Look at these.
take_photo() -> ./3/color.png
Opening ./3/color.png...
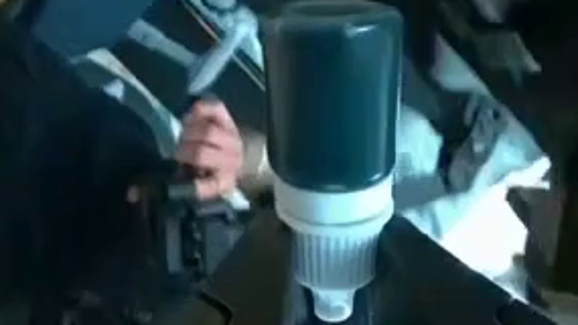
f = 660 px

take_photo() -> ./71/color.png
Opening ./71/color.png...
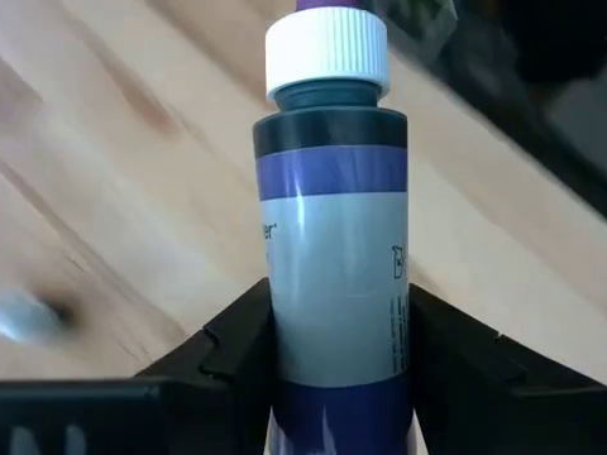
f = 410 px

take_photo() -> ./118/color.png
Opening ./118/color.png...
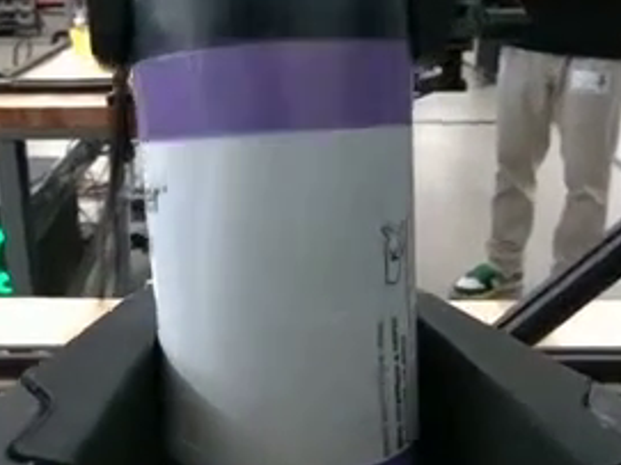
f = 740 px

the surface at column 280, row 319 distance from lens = 7.5 centimetres
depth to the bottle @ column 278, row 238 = 7.5 centimetres
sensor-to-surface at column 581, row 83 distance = 212.2 centimetres
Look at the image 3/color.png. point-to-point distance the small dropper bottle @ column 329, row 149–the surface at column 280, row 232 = 1.7 centimetres
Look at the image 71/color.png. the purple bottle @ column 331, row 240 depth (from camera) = 7.4 centimetres
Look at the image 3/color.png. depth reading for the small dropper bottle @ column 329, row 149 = 8.6 centimetres
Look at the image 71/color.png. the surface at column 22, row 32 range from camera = 26.0 centimetres
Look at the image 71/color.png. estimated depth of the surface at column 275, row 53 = 8.0 centimetres
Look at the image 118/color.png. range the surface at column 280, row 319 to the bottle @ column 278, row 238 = 0.8 centimetres
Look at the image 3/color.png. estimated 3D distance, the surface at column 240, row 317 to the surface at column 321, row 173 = 2.4 centimetres
